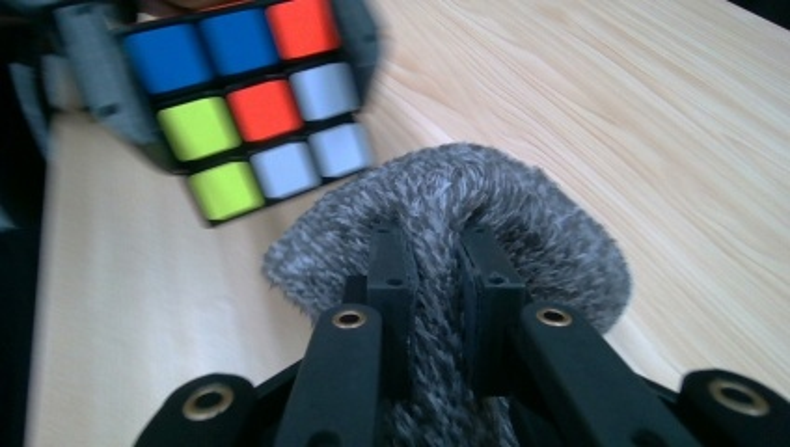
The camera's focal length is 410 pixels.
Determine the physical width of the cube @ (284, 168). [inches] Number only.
0.7
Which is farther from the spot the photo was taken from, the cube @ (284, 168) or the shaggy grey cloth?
cube
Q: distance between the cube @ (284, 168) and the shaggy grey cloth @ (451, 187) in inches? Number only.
2.3
